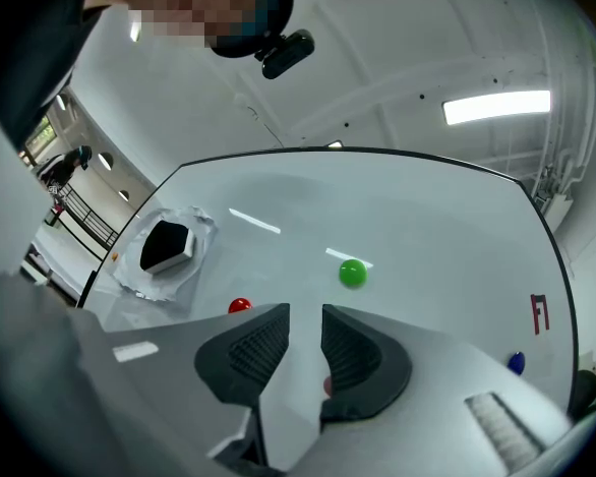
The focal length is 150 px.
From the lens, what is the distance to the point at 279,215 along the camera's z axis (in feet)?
0.79

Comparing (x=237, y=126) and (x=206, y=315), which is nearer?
(x=206, y=315)

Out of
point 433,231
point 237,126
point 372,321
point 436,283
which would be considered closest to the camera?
point 372,321

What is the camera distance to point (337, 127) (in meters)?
1.90

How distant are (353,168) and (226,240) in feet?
0.88

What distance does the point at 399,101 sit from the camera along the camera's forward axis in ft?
4.20

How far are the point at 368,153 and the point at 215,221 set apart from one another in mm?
354

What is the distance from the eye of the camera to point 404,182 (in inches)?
8.87

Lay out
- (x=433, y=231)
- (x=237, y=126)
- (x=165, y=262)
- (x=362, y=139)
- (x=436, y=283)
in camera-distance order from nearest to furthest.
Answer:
(x=436, y=283) < (x=433, y=231) < (x=165, y=262) < (x=237, y=126) < (x=362, y=139)

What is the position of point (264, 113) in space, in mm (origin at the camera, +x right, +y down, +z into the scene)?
(-542, -1964, 1977)

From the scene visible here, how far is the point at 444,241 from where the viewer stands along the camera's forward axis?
154 millimetres

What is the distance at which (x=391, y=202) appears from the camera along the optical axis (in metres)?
0.21

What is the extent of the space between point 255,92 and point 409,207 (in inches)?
107.60

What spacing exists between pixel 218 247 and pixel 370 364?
0.788ft

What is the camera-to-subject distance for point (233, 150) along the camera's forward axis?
2.10 meters

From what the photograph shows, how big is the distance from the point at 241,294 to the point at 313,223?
0.442ft

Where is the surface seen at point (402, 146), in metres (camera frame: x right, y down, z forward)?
(1.526, -1.331, 1.759)

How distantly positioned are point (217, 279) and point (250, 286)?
0.06 m

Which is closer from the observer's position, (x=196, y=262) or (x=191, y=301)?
(x=191, y=301)

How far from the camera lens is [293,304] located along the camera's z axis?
0.16 m

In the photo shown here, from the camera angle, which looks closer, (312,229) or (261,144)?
(312,229)

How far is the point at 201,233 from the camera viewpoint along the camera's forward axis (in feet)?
0.80

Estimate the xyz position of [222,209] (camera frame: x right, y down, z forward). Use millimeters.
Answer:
(-151, -57, 286)
